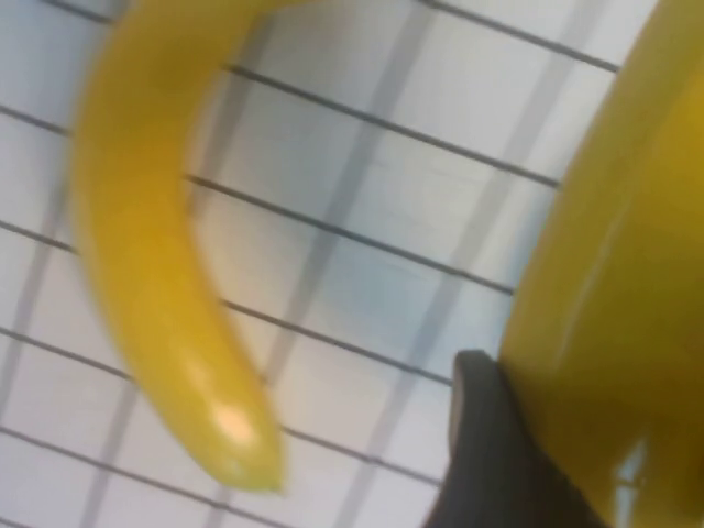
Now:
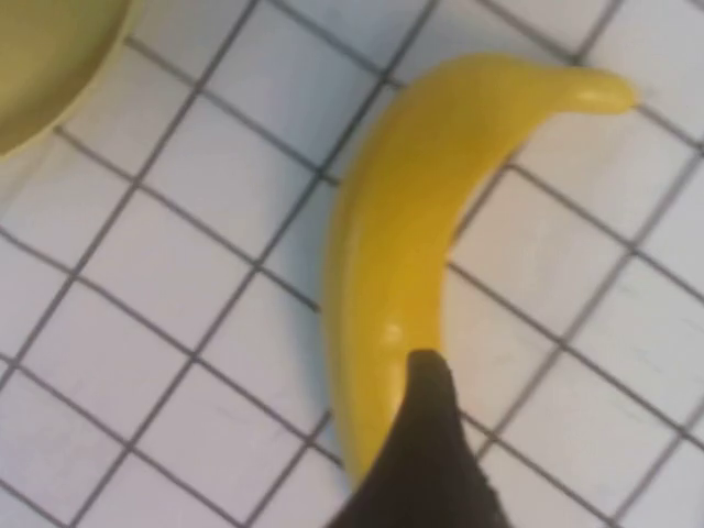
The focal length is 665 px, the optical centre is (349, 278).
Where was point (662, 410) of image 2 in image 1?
[445, 263]
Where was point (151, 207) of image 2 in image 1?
out of view
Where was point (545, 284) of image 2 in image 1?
[300, 178]
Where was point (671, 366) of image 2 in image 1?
[440, 219]
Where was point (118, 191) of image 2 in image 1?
out of view
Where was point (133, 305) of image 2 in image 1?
out of view
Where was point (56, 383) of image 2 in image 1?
out of view
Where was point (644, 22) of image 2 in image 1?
out of view
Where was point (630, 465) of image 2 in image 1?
[432, 322]
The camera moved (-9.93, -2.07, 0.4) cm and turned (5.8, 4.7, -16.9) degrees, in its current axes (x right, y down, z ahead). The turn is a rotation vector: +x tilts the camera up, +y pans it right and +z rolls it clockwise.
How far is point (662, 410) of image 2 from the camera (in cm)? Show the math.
In image 1: (445, 263)
Lens distortion: small
Without the rotation = (445, 263) rotated by (-5.8, -4.7, 16.9) degrees = (381, 350)
Shift in x = 381 - 662 = -281 px
Pixels from centre = 381 - 349 = 32 px
Depth = (focal length × move right - pixels from centre × move ahead) / shift = (665 × (-9.93) - 32 × 0.4) / (-281) = (-6603.45 - 12.8) / (-281) = -6616.25 / (-281) = 23.5 cm
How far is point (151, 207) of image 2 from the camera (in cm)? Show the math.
In image 1: out of view, so can't triangulate
Depth by eye ≈ 24.1 cm
